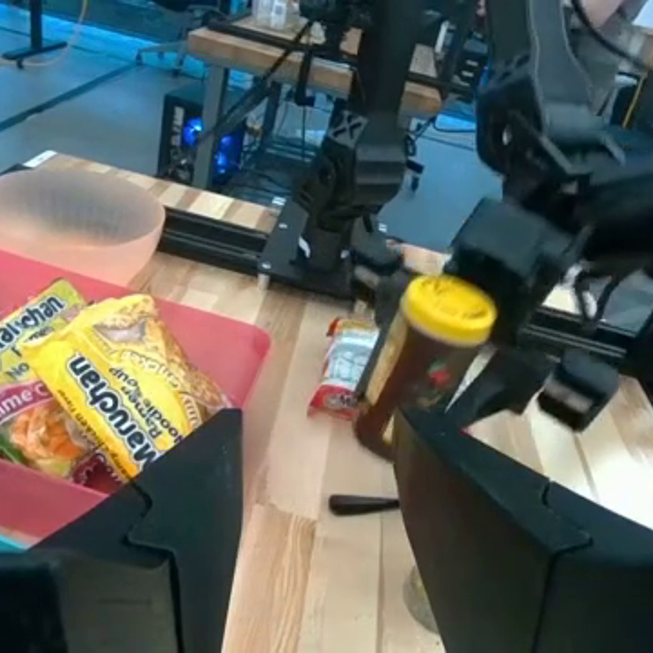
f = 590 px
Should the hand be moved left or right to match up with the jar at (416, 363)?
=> Right, I think.
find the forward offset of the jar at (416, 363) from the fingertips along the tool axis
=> Something like 195 mm.
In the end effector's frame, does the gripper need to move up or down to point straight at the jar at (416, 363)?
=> Go down.
